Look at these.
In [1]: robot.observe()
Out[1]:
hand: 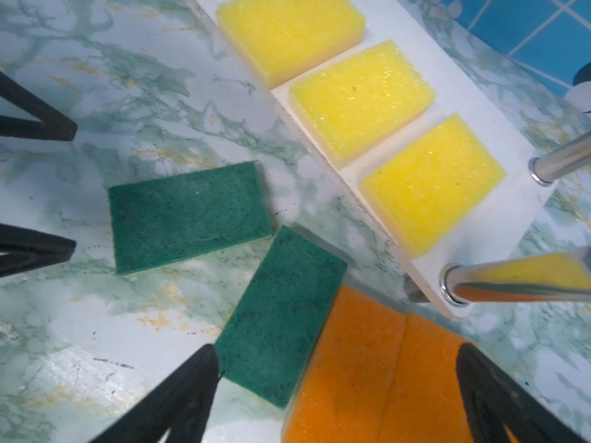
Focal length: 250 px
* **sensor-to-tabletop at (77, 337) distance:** 8.5 in
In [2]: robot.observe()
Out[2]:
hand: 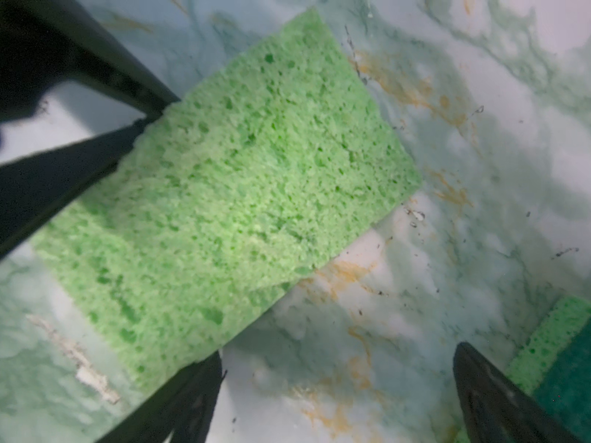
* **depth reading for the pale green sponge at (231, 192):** 3.5 in
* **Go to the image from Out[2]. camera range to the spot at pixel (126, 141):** 3.4 in
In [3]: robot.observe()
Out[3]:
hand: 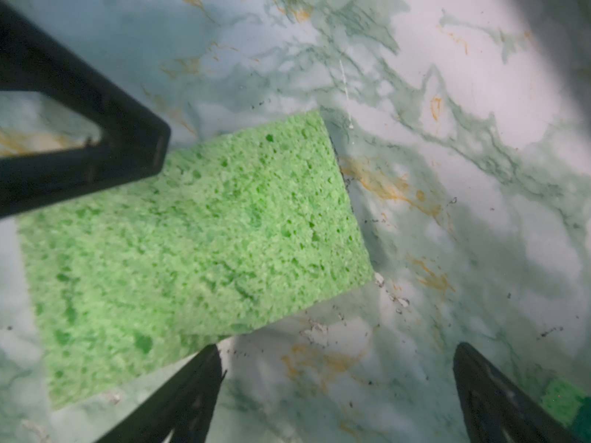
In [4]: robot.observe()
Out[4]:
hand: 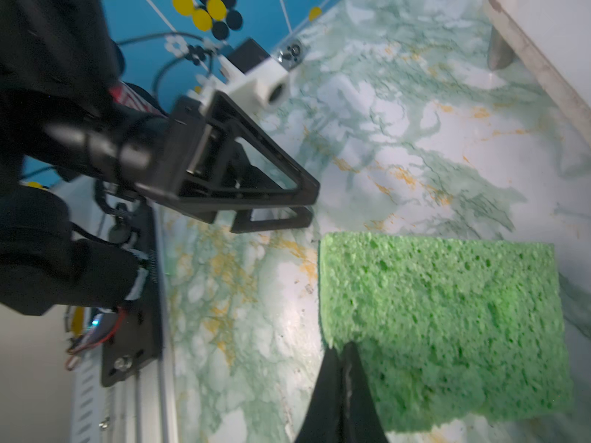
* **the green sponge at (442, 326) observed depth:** 3.4 in
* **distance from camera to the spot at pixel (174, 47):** 17.7 in
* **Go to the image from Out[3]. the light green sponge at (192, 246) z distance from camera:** 3.9 in
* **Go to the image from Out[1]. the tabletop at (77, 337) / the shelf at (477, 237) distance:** 12.6 in
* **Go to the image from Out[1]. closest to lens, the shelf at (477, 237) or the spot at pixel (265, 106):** the shelf at (477, 237)
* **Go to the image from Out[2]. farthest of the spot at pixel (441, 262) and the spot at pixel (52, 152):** the spot at pixel (441, 262)
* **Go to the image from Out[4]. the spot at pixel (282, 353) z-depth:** 8.8 in
